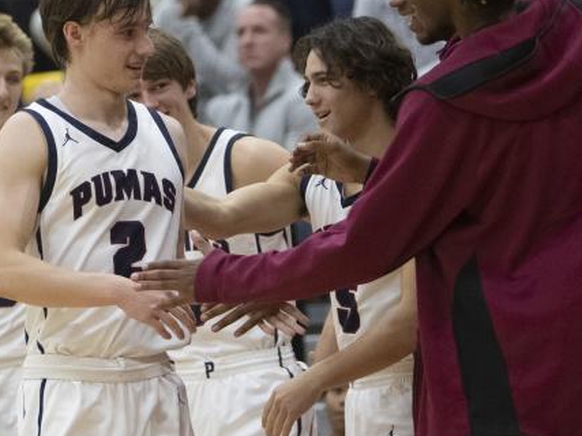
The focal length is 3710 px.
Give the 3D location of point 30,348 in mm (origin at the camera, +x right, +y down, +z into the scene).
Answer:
(-672, 336, 9574)

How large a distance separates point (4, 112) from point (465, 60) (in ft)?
12.9

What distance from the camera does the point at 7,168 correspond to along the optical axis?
9239 mm

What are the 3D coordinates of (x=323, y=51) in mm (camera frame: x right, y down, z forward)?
(94, -482, 10726)

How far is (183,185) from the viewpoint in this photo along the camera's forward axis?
9.76m

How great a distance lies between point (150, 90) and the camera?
11780 mm

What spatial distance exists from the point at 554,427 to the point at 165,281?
1221mm

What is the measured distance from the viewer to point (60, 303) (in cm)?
894

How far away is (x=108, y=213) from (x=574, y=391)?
1939mm

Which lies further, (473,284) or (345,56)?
(345,56)

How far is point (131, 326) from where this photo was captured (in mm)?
9359

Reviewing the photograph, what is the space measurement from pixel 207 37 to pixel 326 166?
10688mm

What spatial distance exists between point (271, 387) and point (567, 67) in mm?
3539

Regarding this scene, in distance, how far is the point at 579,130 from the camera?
794 cm

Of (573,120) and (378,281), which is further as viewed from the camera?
(378,281)

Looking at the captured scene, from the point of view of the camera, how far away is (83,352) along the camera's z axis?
9356 mm

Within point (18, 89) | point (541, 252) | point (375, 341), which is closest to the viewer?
point (541, 252)

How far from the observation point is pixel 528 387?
7821 millimetres

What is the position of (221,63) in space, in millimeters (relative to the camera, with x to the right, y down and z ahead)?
(-370, -822, 19754)

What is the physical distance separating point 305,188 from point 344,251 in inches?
108

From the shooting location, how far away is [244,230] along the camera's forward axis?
404 inches

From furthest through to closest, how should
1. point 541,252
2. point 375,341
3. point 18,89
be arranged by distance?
point 18,89
point 375,341
point 541,252

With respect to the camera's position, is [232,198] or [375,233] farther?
[232,198]
